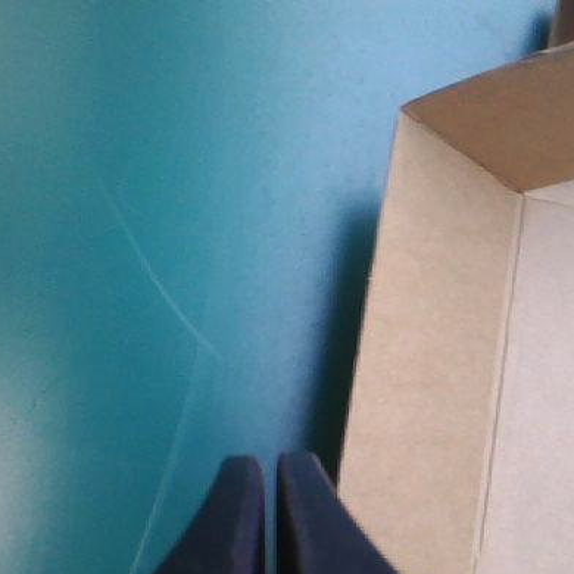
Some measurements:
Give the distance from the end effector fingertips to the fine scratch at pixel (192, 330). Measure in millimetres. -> 213 millimeters
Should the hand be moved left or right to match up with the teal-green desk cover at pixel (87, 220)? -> Left
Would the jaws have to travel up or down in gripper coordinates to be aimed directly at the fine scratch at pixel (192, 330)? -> Down
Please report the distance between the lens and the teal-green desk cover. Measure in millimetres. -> 332 millimeters
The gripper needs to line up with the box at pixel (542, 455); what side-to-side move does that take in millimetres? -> Right: 127 millimeters
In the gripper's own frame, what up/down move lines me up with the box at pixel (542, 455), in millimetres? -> Down: 105 millimeters
